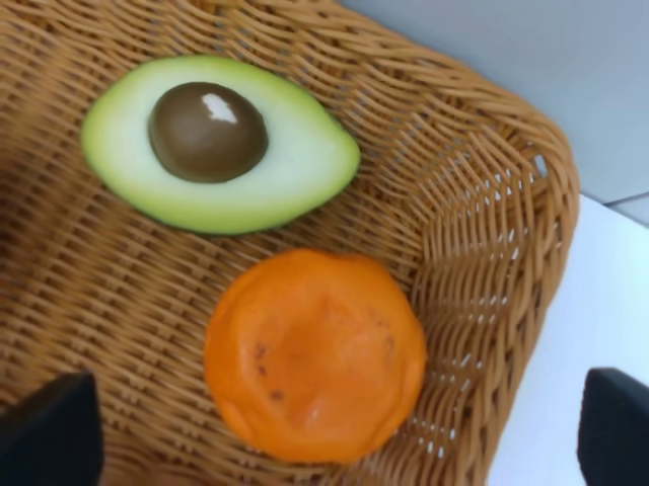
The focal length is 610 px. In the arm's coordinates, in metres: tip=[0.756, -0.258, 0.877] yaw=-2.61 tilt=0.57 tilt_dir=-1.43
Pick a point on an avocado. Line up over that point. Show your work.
Avocado: at (219, 143)
Going straight down, the gripper lands at: (287, 378)
Gap right in the image ≈ -0.021 m
Gap up in the image ≈ 0.075 m
Image right, in the arm's axes = (cos(yaw), sin(yaw)) = (cos(-2.61), sin(-2.61)) = (-0.862, -0.507)
Image up, in the arm's axes = (-sin(yaw), cos(yaw)) = (0.507, -0.862)
Move = gap right * image right + gap up * image up = -0.021 * (-0.862, -0.507) + 0.075 * (0.507, -0.862) = (0.056, -0.054) m
Goal = tip + move = (0.756, -0.258) + (0.056, -0.054) = (0.812, -0.312) m
Length of the move = sqrt(0.056^2 + (-0.054)^2) = 0.078 m
Lined up to begin with (within 0.02 m)? 0.078 >= 0.02, so no
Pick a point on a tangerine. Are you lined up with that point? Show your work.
Tangerine: at (313, 354)
Going straight down, the gripper lands at: (287, 378)
Gap right in the image ≈ 0.008 m
Gap up in the image ≈ 0.007 m
Image right, in the arm's axes = (cos(yaw), sin(yaw)) = (cos(-2.61), sin(-2.61)) = (-0.862, -0.507)
Image up, in the arm's axes = (-sin(yaw), cos(yaw)) = (0.507, -0.862)
Move = gap right * image right + gap up * image up = 0.008 * (-0.862, -0.507) + 0.007 * (0.507, -0.862) = (-0.003, -0.010) m
Goal = tip + move = (0.756, -0.258) + (-0.003, -0.010) = (0.753, -0.268) m
Length of the move = sqrt((-0.003)^2 + (-0.010)^2) = 0.010 m
Lined up (within 0.02 m)? 0.010 < 0.02, so yes
